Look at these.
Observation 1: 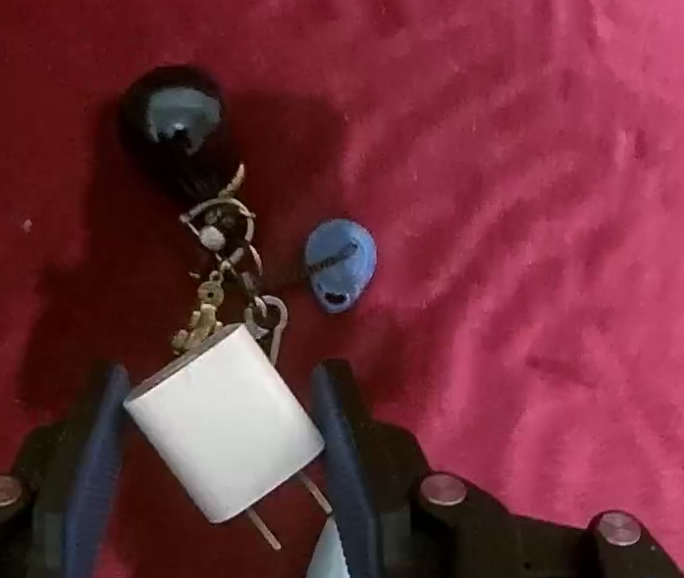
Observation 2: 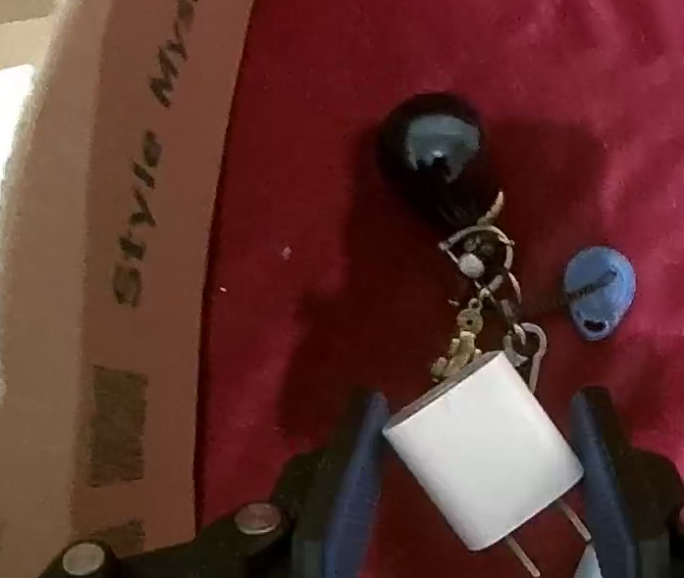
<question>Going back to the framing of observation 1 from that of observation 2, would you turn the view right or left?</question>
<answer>right</answer>
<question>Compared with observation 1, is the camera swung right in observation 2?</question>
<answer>no</answer>
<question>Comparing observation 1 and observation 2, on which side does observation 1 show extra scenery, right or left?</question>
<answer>right</answer>
